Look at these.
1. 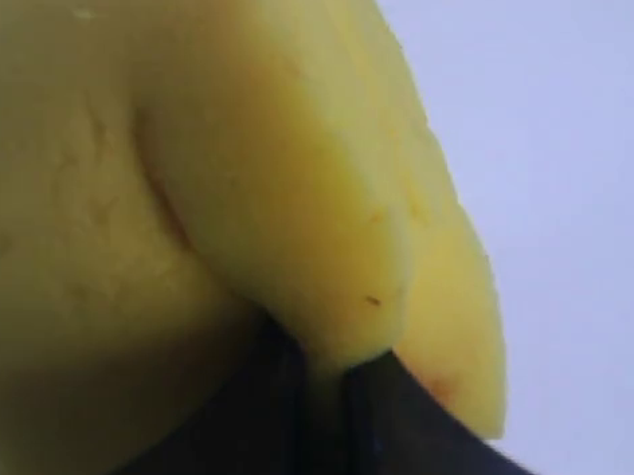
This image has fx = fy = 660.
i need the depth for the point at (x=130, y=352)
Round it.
11 cm

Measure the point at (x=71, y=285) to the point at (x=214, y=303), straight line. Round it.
2 cm

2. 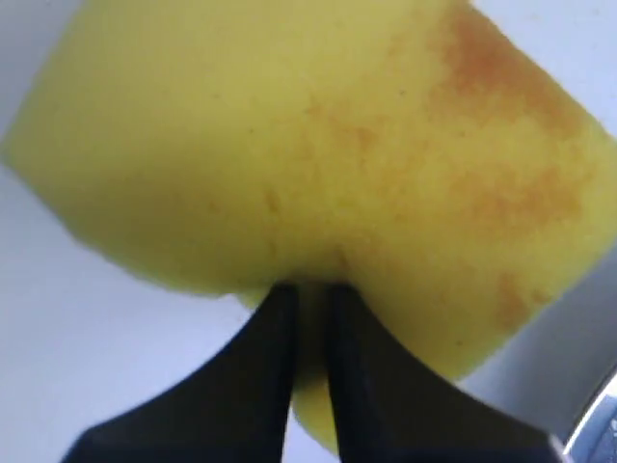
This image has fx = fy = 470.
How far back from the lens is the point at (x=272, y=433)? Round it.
7 cm

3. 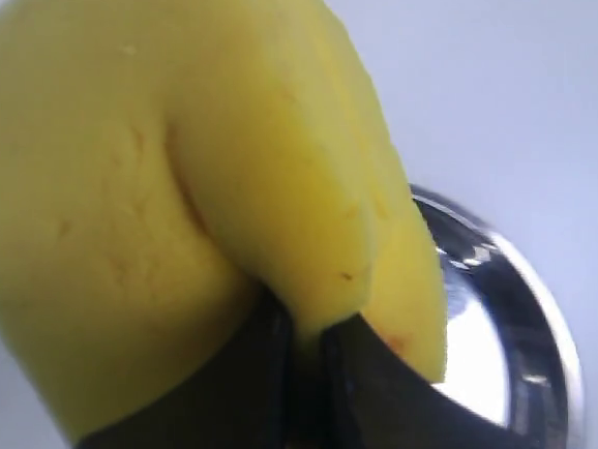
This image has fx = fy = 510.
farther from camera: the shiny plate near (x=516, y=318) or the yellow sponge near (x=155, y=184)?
the shiny plate

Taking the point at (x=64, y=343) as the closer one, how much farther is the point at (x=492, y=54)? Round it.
24 cm

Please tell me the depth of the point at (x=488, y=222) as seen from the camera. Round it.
34 cm

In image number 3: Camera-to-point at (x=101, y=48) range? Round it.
11 cm

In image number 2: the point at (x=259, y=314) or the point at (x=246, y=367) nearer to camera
the point at (x=246, y=367)

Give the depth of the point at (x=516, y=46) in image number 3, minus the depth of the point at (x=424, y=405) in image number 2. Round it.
30 cm

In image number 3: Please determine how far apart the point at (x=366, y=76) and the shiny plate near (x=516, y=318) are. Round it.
19 cm

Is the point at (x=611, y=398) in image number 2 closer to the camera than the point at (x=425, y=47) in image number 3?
yes

